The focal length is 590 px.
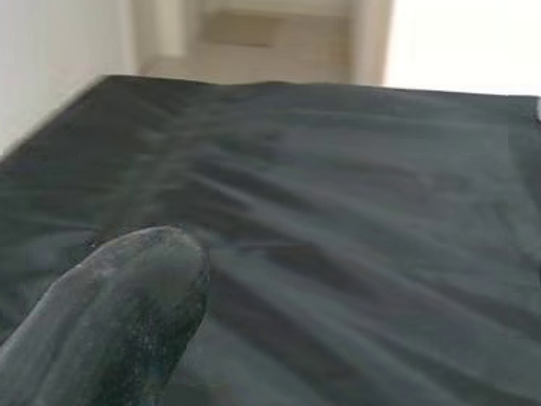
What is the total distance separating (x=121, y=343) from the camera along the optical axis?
0.07 meters

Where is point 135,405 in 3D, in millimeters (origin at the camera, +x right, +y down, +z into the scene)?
(-16, 25, 73)

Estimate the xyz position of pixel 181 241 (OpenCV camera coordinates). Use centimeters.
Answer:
(-1.4, 0.6, 9.8)

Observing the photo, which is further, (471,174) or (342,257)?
(471,174)

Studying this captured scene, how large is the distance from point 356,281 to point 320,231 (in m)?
0.05

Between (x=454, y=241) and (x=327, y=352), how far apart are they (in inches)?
4.79

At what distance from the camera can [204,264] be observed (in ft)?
0.34

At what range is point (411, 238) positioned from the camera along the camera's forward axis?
329 millimetres

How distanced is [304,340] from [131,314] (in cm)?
18.8

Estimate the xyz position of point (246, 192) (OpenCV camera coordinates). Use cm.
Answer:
(-1.4, -0.6, 37.3)

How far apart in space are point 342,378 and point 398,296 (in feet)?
0.20

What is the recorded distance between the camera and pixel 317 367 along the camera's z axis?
0.24 metres

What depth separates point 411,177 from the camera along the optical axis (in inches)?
15.70

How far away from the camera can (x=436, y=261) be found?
0.31m

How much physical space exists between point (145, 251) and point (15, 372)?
27 mm

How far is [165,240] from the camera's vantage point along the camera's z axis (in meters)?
0.09

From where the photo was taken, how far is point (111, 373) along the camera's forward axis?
6.7cm

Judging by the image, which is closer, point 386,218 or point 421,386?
point 421,386

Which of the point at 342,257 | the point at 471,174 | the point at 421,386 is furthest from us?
the point at 471,174

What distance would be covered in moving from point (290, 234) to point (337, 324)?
0.263ft

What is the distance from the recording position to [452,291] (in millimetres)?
283

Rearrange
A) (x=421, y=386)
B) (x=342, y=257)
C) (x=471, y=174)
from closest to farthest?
1. (x=421, y=386)
2. (x=342, y=257)
3. (x=471, y=174)
